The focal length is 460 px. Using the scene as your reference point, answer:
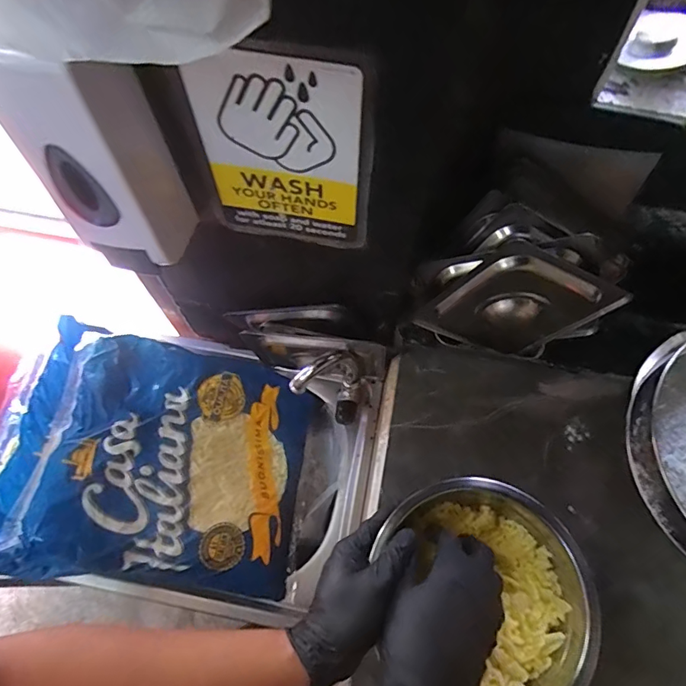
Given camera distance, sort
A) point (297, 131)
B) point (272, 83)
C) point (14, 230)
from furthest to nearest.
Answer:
point (14, 230), point (297, 131), point (272, 83)

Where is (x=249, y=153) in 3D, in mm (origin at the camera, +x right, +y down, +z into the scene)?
(-72, -147, 360)

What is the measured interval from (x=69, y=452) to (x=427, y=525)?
406mm

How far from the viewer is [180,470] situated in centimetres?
57.5

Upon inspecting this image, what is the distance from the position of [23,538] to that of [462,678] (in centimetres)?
45.9

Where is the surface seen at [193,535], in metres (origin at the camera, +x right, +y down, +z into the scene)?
(-0.176, 0.226, 0.546)

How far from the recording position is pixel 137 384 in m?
0.597

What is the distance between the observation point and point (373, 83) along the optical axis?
296 mm

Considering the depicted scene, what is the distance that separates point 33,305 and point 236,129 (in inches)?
34.87

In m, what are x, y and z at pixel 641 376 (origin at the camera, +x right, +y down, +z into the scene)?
(0.305, 0.034, 0.475)

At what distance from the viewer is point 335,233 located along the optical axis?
0.433 m

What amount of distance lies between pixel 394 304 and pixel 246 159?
267 millimetres

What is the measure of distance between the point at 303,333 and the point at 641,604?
47.4 centimetres

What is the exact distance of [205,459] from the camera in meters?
0.592

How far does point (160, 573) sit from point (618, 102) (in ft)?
2.231

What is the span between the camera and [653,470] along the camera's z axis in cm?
42.4

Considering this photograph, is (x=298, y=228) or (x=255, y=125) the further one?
(x=298, y=228)

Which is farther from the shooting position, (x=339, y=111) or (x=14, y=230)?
(x=14, y=230)

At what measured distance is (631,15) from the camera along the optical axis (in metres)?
0.366

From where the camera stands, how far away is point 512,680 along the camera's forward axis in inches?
15.69

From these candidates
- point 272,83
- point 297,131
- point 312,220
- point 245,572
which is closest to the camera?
point 272,83

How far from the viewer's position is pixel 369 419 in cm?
66.9

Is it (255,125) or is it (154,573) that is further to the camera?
(154,573)
